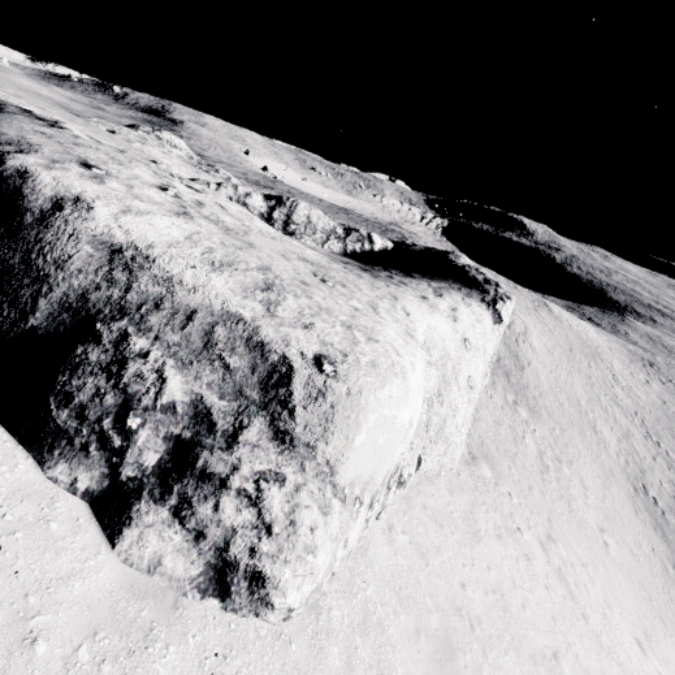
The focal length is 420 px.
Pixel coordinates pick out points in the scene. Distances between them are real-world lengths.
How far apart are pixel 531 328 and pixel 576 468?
63.3 feet

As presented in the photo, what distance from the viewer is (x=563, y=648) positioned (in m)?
11.1

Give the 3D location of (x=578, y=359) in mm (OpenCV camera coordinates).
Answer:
(27354, 2564, 46241)

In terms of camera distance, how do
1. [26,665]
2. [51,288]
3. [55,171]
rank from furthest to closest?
[55,171], [51,288], [26,665]

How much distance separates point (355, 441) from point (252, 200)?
16616 mm

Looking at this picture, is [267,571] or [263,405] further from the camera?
[263,405]

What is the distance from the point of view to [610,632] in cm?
1497

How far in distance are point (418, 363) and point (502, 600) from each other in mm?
7141

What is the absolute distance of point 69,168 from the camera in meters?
7.71

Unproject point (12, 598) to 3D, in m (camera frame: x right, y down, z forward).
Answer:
(-3.18, 2.57, 4.09)

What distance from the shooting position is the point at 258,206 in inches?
817

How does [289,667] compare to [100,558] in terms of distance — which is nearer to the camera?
[100,558]

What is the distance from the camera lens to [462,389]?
1527 centimetres

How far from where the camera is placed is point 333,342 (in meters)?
7.57

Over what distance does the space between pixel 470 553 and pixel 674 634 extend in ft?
61.3

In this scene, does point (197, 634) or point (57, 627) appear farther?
point (197, 634)

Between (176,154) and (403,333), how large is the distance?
33615 millimetres

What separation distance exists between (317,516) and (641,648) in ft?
62.8

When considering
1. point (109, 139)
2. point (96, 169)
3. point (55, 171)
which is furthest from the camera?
point (109, 139)

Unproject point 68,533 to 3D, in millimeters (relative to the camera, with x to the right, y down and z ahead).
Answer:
(-3163, 2322, 4924)

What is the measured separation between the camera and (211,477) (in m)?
5.82

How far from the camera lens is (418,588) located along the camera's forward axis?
856 cm

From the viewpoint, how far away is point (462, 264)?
21880mm
